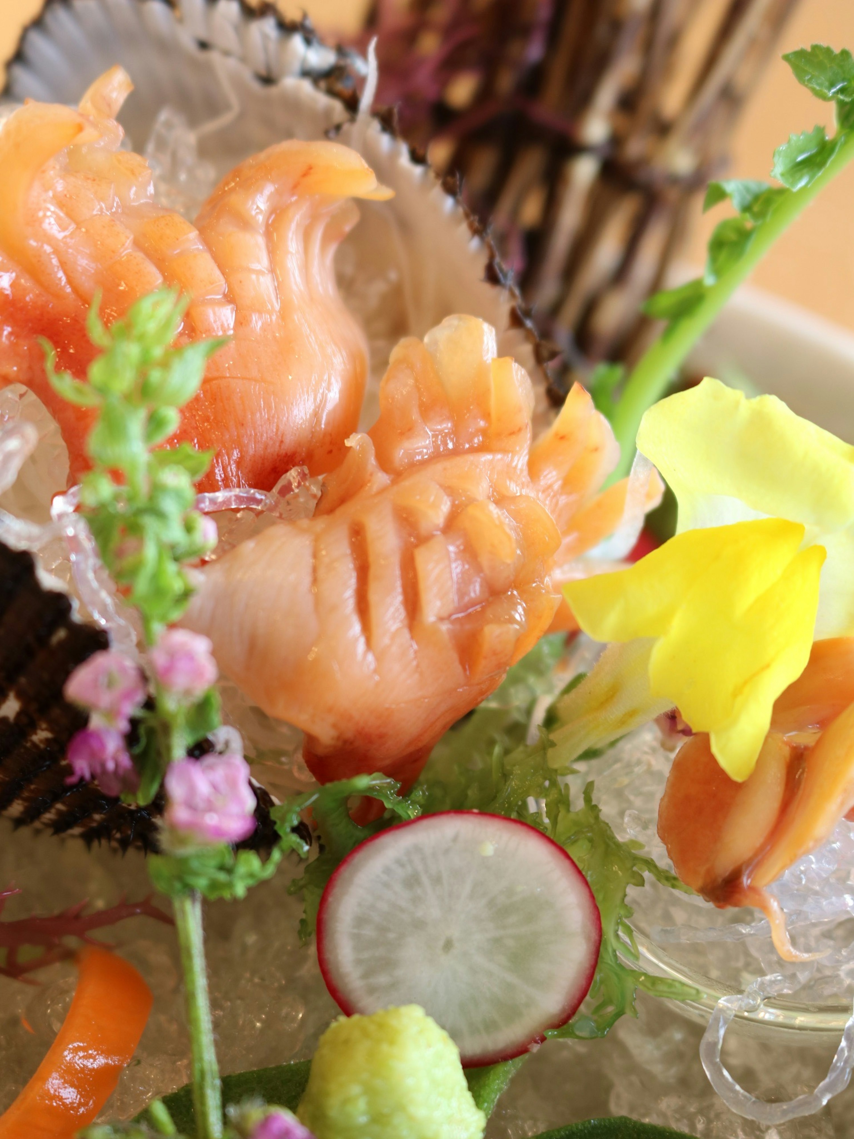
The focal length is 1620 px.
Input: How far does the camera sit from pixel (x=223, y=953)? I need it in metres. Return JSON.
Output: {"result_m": 0.182}
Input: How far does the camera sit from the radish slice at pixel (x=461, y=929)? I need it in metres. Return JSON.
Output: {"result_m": 0.151}
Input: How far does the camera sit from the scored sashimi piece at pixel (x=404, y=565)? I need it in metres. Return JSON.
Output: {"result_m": 0.149}
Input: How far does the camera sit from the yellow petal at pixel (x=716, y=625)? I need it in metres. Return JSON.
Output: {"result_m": 0.147}
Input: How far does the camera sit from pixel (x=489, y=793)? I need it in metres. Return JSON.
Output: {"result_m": 0.167}
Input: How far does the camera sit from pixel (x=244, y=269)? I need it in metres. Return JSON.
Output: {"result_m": 0.162}
